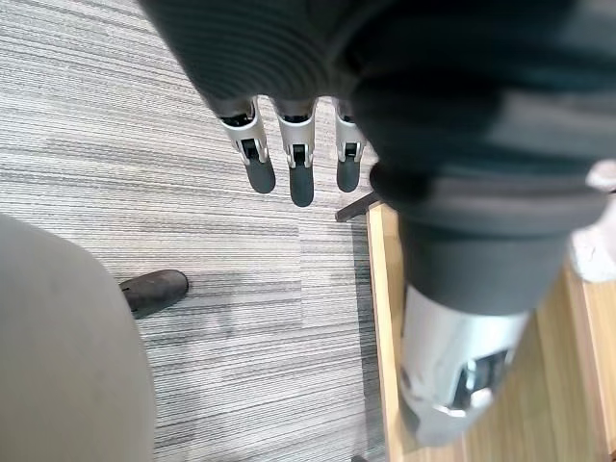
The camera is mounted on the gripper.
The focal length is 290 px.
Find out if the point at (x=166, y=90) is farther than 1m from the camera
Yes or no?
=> No.
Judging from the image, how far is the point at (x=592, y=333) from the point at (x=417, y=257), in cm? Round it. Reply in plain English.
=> The point at (x=592, y=333) and the point at (x=417, y=257) sit about 34cm from each other.
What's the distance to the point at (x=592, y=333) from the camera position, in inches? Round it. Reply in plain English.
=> Seen from the camera, the point at (x=592, y=333) lies at a depth of 11in.
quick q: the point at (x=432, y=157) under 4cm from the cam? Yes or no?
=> No.
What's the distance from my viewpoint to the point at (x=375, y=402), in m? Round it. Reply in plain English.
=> Looking through the camera, the point at (x=375, y=402) is about 0.65m away.
